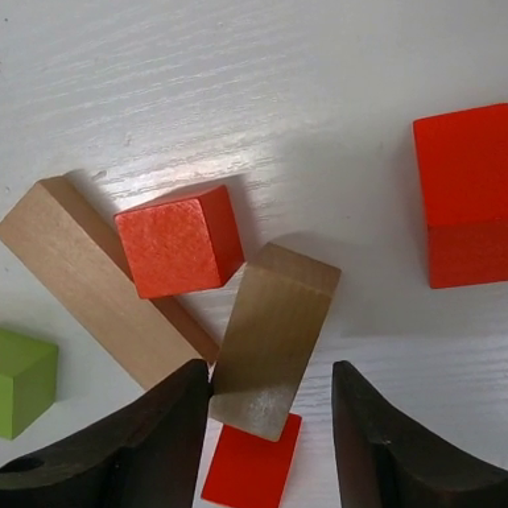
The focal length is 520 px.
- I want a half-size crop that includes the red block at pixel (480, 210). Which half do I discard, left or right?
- Left.
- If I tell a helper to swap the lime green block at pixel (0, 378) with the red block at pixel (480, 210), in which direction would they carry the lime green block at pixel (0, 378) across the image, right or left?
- Right.
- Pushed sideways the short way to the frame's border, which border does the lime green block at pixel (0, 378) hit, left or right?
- Left.
